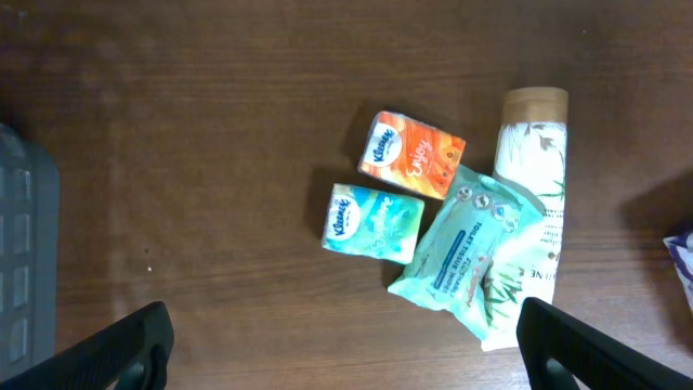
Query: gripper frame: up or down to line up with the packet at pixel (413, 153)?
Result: down
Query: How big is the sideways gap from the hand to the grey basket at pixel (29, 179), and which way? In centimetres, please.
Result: left: 23 centimetres
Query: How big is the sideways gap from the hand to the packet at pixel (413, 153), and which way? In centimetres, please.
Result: right: 5 centimetres
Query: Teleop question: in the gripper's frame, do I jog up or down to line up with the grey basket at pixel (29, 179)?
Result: down
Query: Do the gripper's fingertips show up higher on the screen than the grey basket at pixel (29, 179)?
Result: no
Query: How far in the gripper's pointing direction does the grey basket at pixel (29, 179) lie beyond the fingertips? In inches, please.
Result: 6 inches
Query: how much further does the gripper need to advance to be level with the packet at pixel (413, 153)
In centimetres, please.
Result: 20 centimetres
